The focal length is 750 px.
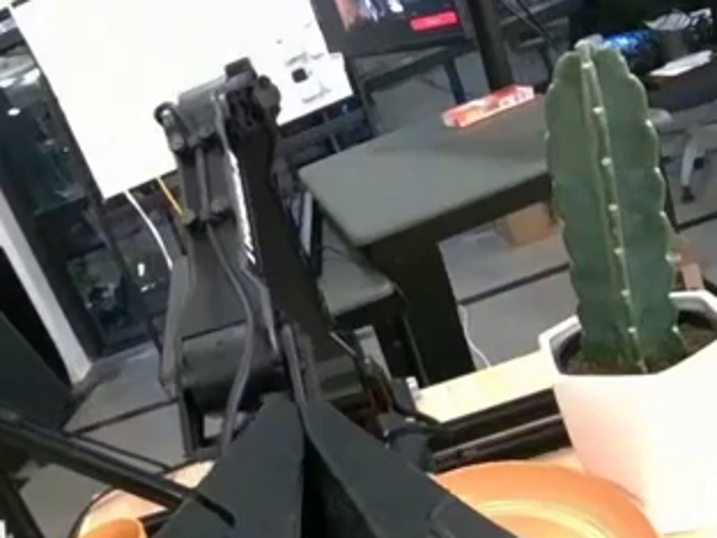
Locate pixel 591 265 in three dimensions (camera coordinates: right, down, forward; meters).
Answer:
(0.166, -0.002, 0.578)

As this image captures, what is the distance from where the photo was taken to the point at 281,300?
17.66 inches

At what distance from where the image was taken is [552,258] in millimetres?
3298

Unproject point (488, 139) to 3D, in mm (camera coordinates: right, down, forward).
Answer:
(211, -218, 1318)

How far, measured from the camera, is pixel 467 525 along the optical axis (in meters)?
0.069

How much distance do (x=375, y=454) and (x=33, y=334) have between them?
3.755m

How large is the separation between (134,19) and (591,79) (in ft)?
9.484

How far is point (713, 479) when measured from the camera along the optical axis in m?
0.579

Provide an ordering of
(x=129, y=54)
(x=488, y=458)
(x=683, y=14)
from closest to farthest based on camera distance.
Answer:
(x=488, y=458)
(x=683, y=14)
(x=129, y=54)

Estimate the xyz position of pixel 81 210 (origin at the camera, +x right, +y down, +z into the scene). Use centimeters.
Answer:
(-138.1, -29.6, 354.7)

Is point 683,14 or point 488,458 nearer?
point 488,458

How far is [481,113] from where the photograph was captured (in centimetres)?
146.4

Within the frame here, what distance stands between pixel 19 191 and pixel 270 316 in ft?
11.552

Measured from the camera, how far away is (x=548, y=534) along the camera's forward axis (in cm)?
60.5

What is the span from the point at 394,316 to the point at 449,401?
0.274 metres

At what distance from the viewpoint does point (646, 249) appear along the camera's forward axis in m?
0.562

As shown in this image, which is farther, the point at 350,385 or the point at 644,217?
the point at 644,217

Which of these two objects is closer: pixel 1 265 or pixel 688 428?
pixel 688 428

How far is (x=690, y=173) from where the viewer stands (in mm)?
3526

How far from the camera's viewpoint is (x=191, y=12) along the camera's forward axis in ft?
10.044

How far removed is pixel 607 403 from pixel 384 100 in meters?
2.983

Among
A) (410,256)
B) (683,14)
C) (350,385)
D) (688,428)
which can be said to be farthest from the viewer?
(683,14)

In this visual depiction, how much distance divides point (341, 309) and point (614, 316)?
0.551 m
